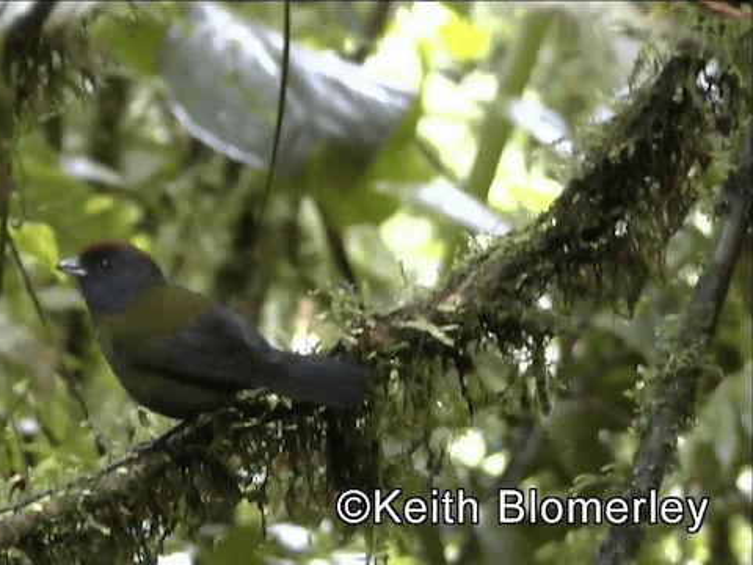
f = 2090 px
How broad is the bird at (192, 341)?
approximately 5.4 cm
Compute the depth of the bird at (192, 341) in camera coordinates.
approximately 91.7 cm
